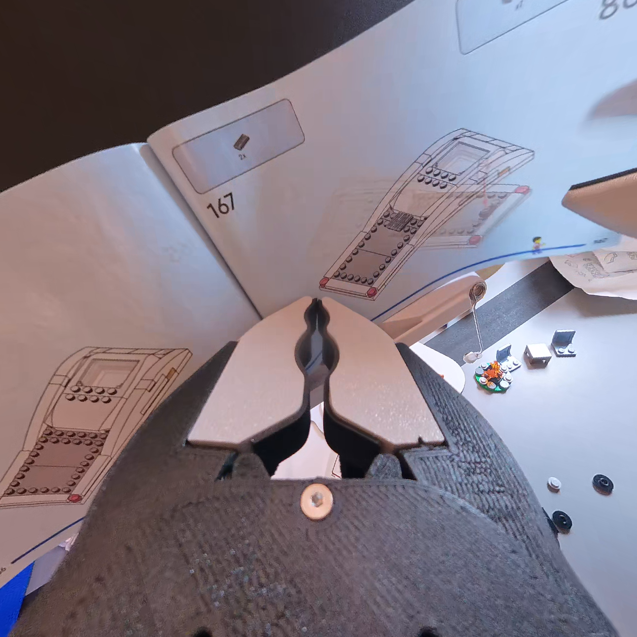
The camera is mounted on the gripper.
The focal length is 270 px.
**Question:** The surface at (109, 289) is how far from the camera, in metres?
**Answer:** Depth: 0.100 m.

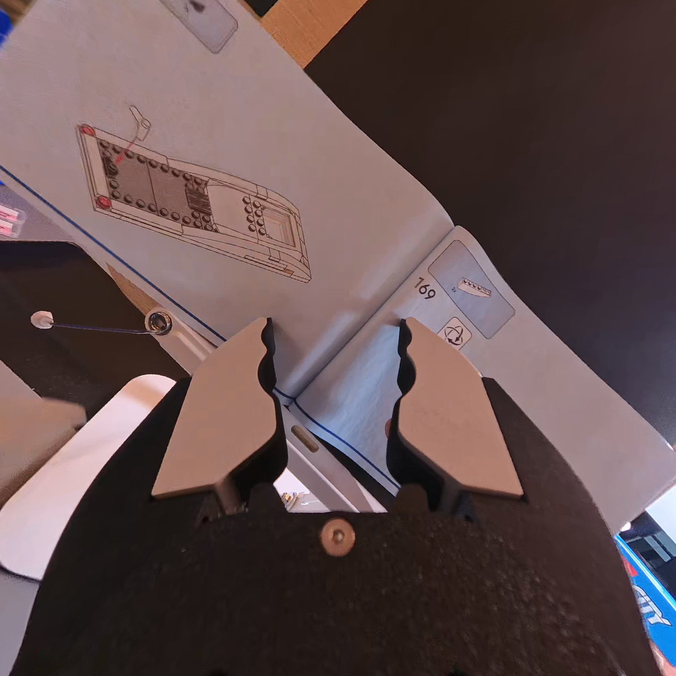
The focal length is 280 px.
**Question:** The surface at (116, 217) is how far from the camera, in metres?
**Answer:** Depth: 0.129 m.

